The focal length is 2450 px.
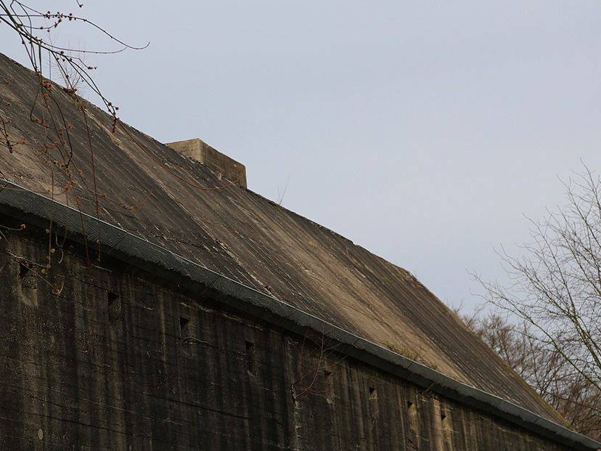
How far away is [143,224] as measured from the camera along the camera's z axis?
21.3 metres

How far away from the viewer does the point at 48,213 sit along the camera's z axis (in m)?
17.3

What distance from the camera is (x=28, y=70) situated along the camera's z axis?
25.5 meters

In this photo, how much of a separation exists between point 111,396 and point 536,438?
16637 millimetres

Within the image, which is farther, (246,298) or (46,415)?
(246,298)

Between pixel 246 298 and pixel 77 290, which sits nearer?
pixel 77 290

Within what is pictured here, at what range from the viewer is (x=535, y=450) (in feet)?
111

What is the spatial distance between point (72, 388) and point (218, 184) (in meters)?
13.8

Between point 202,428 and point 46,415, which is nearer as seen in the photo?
point 46,415

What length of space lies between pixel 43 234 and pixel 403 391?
1027 cm

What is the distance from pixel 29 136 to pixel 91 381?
3.43 meters

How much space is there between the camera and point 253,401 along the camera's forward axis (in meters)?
21.8

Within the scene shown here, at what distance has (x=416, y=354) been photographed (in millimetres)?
29113

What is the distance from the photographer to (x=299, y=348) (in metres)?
23.7

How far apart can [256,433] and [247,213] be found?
8.59 meters

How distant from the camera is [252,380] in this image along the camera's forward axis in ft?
72.0

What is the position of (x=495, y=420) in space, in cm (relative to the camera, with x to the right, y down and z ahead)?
(253, 253, 3175)

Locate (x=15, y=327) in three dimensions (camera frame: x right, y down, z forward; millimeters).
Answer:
(-1962, 700, 16895)

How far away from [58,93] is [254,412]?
5.60 m

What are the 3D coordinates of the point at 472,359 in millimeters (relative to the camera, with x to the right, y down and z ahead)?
(2467, 1919, 35204)

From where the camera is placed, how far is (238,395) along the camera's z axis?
21.4 metres
